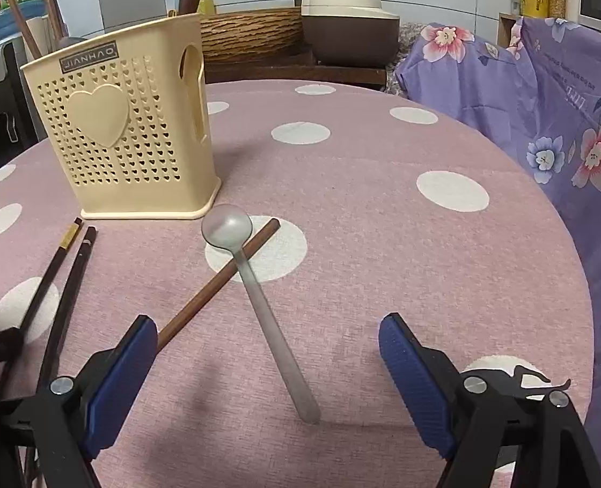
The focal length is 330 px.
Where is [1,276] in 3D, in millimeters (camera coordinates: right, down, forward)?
(-260, 33, 199)

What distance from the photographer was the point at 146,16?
86.9 cm

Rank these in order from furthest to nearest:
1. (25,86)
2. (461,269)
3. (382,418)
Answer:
(25,86)
(461,269)
(382,418)

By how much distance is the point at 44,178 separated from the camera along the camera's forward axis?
333 mm

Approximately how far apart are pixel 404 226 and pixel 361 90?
14.64 inches

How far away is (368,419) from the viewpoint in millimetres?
136

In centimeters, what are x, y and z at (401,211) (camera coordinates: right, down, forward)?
(8.1, -2.6, 25.4)

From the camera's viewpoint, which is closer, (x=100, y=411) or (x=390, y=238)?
(x=100, y=411)

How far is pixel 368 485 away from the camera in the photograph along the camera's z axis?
11.1 cm

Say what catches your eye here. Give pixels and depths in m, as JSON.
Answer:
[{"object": "metal spoon", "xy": [261, 306], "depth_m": 0.188}, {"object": "cream perforated utensil holder", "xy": [130, 134], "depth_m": 0.205}, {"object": "brown chopstick", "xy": [225, 277], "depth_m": 0.202}, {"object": "basket", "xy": [248, 30], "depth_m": 0.682}, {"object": "cooker", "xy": [345, 26], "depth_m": 0.593}]

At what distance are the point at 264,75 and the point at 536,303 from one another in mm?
736

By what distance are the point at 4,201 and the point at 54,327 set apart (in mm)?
288

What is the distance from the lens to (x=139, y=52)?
0.162 meters

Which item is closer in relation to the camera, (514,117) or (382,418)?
(382,418)

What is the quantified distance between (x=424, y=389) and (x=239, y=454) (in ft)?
0.301

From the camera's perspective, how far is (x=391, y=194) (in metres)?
0.272

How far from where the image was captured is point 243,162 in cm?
32.4

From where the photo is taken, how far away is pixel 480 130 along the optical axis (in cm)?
63.1
